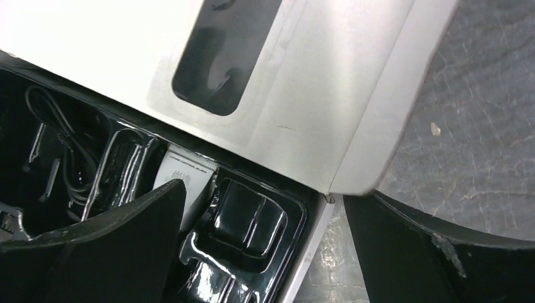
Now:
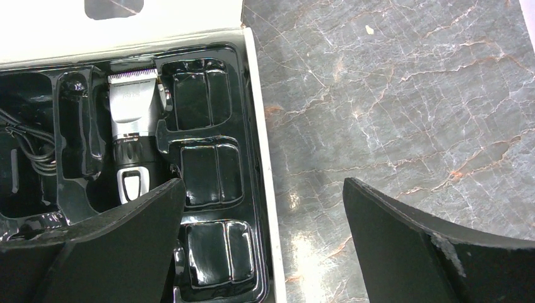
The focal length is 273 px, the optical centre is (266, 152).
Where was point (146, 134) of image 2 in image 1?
hidden
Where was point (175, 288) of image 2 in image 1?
out of view
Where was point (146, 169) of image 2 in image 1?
hidden
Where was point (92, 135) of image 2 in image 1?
hidden
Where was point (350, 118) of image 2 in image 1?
hidden
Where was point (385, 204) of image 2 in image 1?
on the gripper
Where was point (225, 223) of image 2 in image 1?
out of view
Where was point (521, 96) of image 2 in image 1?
out of view
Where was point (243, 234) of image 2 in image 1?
out of view
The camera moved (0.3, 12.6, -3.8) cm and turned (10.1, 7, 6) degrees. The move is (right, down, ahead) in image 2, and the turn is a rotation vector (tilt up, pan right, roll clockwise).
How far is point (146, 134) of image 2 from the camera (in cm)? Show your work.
In image 1: hidden, so can't triangulate
Estimated depth ≈ 20.5 cm
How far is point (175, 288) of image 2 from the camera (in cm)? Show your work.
In image 1: out of view, so can't triangulate
Estimated depth ≈ 18.9 cm
